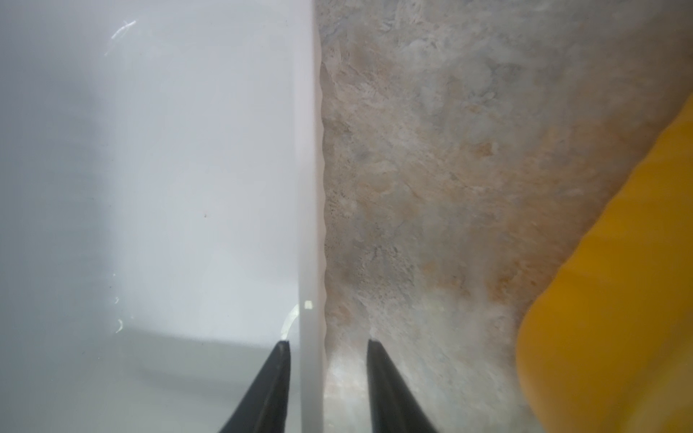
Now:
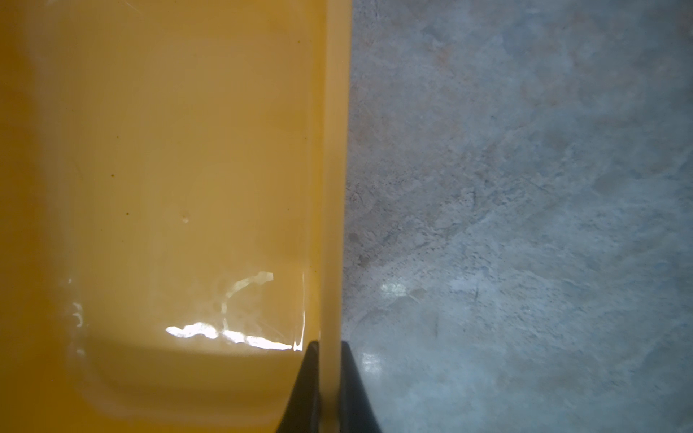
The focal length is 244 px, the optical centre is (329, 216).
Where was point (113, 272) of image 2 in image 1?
[434, 279]
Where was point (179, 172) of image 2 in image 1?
[527, 160]
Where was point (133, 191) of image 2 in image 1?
[466, 186]
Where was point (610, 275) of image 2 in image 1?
out of view
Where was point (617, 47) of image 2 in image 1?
out of view
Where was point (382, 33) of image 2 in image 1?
out of view
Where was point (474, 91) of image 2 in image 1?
out of view
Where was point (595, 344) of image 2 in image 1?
out of view
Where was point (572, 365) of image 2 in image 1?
out of view
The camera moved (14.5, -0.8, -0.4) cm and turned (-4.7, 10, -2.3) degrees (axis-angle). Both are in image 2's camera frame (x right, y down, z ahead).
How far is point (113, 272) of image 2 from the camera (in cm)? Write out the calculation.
Same point in image 1: (434, 279)
Lens distortion: small
Corrected for the turn = (434, 279) rotated by (4.7, -10, 2.3) degrees = (383, 258)
Shift in x = 383 - 113 = 270 px
Pixels from centre = 383 - 329 = 54 px
Depth = (focal length × move right - pixels from centre × move ahead) / shift = (244 × 14.5 - 54 × (-0.4)) / 270 = (3538 - (-21.6)) / 270 = 3559.6 / 270 = 13.2 cm
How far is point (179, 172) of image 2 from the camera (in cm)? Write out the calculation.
Same point in image 1: (527, 160)
Lens distortion: small
Corrected for the turn = (527, 160) rotated by (4.7, -10, 2.3) degrees = (470, 153)
Shift in x = 470 - 179 = 291 px
Pixels from centre = 470 - 329 = 141 px
Depth = (focal length × move right - pixels from centre × move ahead) / shift = (244 × 14.5 - 141 × (-0.4)) / 291 = (3538 - (-56.4)) / 291 = 3594.4 / 291 = 12.4 cm
